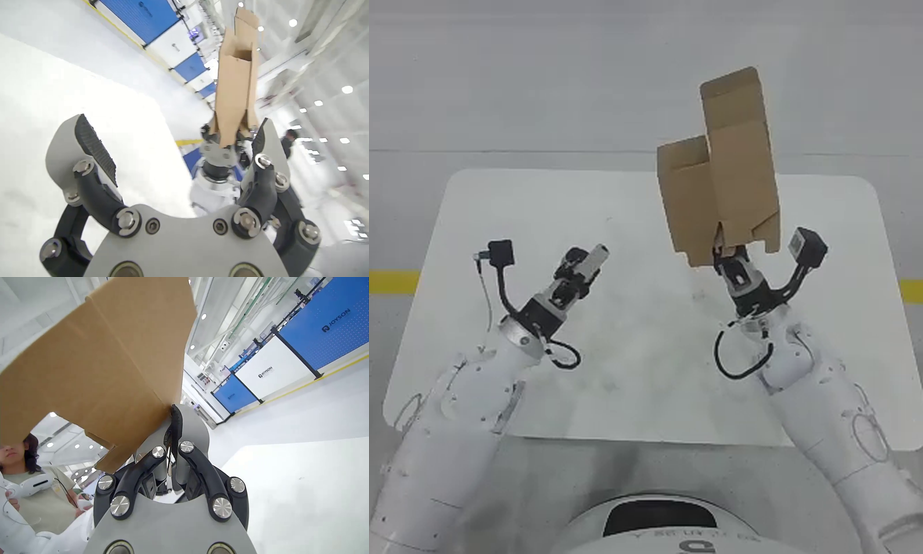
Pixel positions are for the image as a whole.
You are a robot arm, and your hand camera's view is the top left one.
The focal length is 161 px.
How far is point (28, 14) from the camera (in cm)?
122.5
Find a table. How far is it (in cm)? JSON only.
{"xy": [44, 101], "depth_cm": 30.1}
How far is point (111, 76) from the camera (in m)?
1.898
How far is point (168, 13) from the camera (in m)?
3.231
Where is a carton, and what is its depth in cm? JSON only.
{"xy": [234, 91], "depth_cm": 23.9}
